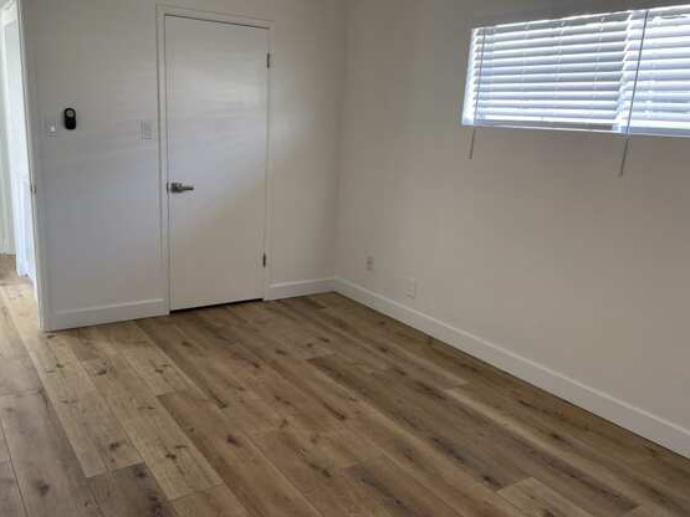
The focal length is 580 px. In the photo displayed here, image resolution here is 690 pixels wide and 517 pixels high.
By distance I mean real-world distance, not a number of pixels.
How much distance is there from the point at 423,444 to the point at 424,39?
2601mm

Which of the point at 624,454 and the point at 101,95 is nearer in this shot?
the point at 624,454

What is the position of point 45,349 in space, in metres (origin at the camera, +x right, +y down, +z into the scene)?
(-1.83, 0.56, 3.48)

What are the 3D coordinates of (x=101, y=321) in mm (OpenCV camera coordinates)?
(-1671, 431, 3923)

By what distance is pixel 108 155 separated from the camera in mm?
3715

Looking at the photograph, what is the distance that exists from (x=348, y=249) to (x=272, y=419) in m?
2.17

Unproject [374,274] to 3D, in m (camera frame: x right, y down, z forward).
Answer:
(0.23, 0.12, 4.56)

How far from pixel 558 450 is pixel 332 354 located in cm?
145

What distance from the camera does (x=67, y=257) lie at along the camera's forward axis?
3716mm

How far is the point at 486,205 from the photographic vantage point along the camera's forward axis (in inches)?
141

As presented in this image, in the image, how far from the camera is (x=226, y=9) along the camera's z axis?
13.0ft

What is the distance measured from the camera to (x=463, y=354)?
12.4 feet

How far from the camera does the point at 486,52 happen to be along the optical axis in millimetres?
3507

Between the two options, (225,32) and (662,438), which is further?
(225,32)

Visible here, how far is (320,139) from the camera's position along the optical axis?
464 centimetres

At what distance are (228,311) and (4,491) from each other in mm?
2275

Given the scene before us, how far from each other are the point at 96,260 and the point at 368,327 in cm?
193

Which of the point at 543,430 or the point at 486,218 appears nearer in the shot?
the point at 543,430

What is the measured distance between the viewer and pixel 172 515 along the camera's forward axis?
2.12m

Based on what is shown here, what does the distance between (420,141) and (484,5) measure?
922 mm

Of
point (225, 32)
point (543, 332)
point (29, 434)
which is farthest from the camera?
point (225, 32)

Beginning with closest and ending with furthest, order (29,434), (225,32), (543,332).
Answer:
1. (29,434)
2. (543,332)
3. (225,32)

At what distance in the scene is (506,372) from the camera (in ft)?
11.6
